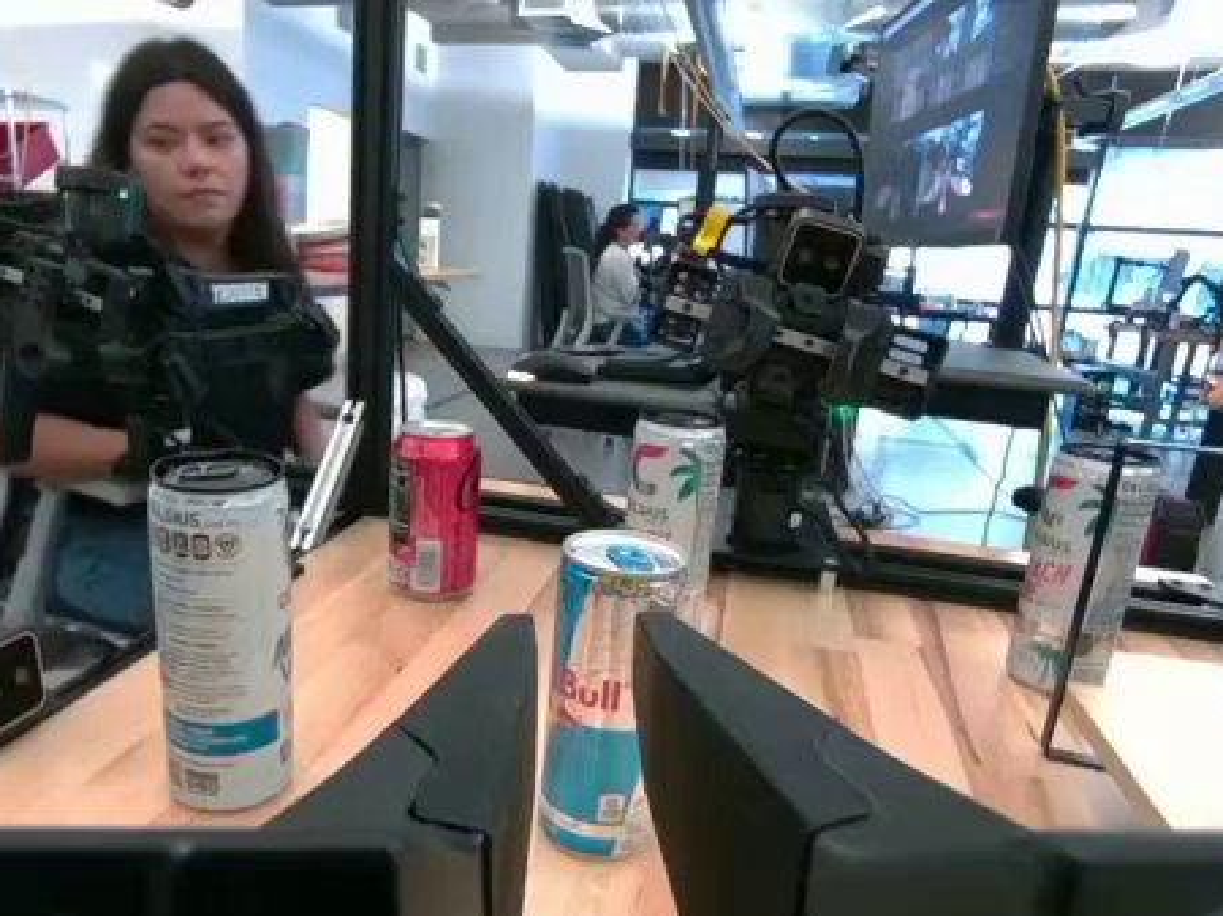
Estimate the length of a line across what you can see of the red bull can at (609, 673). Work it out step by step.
True size ~ 14.0 cm
Endpoints: (589, 858), (626, 531)
Size in pixels = sqrt((626 - 589)**2 + (858 - 531)**2) = 329 px
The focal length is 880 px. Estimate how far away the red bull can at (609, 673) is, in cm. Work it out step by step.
Distance from the camera = focal length * true size / size in pixels = 880 * 14.0 / 329 = 37.4 cm
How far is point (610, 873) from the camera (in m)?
0.372
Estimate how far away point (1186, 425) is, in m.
3.820
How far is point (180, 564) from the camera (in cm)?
34.9
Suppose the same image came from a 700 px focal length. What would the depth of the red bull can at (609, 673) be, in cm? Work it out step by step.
Distance from the camera = focal length * true size / size in pixels = 700 * 14.0 / 329 = 29.8 cm
